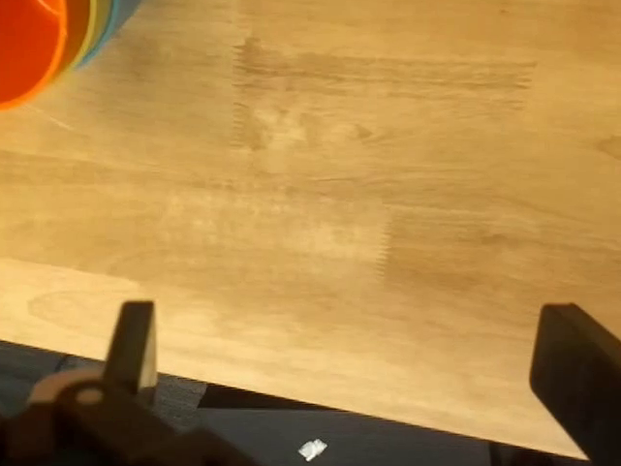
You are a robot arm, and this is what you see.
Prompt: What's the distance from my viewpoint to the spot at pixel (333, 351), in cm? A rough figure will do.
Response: 42 centimetres

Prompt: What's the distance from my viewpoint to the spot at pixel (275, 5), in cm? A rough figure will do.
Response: 33 centimetres

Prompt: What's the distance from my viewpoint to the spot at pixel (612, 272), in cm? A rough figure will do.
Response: 37 centimetres

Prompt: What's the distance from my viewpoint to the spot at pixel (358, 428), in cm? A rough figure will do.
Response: 80 centimetres

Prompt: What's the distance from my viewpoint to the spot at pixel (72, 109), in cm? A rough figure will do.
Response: 38 centimetres

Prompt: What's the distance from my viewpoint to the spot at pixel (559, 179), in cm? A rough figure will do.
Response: 35 centimetres

